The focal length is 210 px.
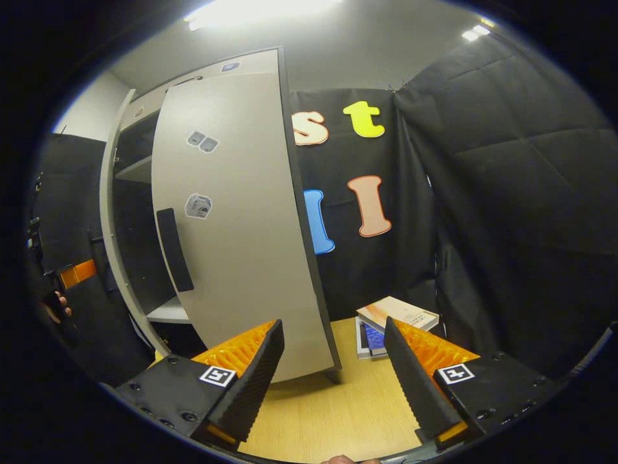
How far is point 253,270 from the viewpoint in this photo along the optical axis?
33.2cm

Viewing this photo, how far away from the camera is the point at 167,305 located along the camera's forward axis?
0.457 meters

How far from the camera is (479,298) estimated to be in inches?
23.66

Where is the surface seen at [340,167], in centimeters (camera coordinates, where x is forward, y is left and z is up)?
(84.6, -13.0, 31.7)

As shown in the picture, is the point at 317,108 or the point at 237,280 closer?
the point at 237,280

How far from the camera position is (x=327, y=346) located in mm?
371

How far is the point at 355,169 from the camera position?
0.854 m

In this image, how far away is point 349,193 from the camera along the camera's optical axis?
0.848 m

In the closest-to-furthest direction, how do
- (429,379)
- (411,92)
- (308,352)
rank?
(429,379), (308,352), (411,92)

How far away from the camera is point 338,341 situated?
654mm

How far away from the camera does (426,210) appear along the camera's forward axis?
81.8cm

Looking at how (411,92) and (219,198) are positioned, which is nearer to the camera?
(219,198)

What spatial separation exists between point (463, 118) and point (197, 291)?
0.970 meters

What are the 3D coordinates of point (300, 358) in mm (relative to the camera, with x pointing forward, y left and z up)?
(362, 27, -305)

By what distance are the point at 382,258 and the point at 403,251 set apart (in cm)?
11.9

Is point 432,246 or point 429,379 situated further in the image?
point 432,246

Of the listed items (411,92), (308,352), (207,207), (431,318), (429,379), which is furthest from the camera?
(411,92)

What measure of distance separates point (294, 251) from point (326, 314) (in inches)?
6.13

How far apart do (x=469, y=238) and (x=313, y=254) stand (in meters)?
0.669

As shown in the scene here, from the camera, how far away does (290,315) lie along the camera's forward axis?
1.149 feet

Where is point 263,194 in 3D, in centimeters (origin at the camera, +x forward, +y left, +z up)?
(32.4, 7.5, 6.9)

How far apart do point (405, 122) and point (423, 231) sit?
25.28 inches

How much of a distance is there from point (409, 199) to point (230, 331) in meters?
0.902
